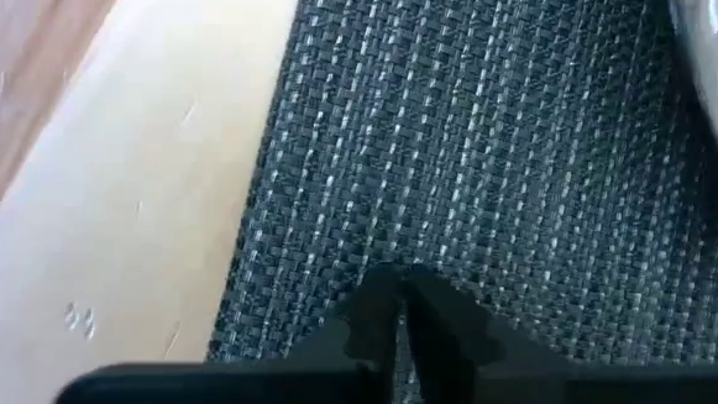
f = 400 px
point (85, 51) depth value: 9 cm
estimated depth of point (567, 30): 11 cm
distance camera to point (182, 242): 10 cm
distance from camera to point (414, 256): 11 cm
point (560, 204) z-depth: 11 cm
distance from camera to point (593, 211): 11 cm
